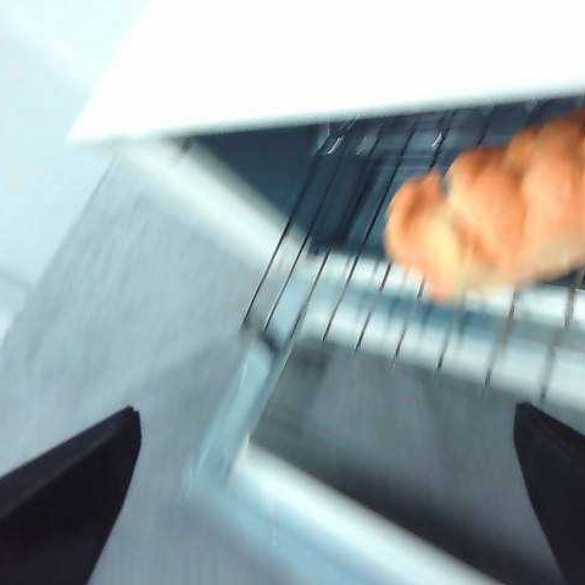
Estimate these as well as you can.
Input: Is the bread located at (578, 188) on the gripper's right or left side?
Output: Right.
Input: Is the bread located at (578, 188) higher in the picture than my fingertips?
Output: Yes.
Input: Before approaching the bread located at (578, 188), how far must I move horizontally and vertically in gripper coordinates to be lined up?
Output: Right 0.087 m, then up 0.036 m.
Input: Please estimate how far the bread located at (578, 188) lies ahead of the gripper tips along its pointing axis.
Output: ~0.088 m.
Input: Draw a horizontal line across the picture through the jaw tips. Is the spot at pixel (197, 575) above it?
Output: No.
